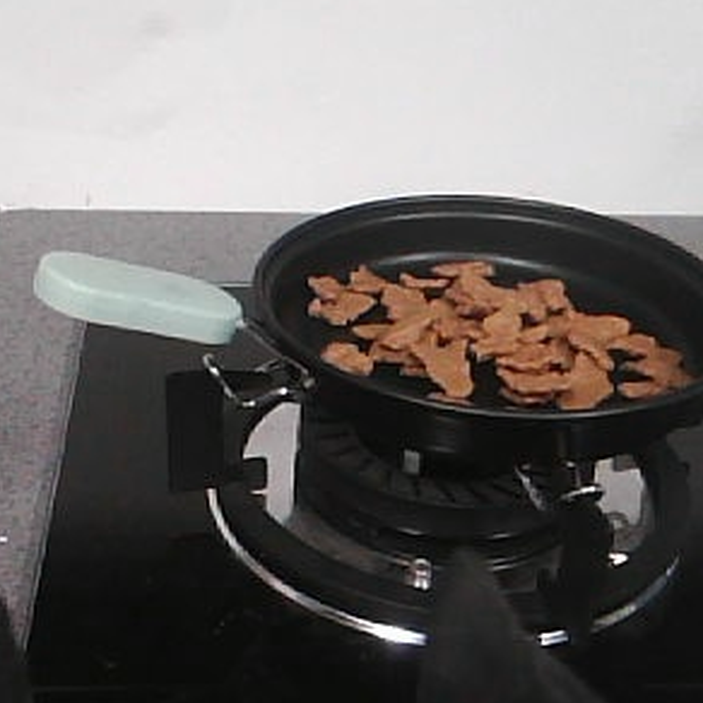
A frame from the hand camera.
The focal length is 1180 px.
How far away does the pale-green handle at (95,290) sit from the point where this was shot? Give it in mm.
roughly 338 millimeters
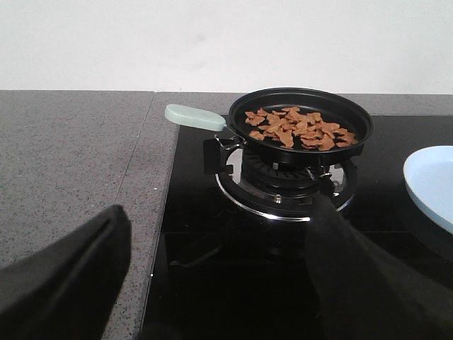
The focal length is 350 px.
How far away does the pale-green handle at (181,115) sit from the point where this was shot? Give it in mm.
roughly 337 millimeters
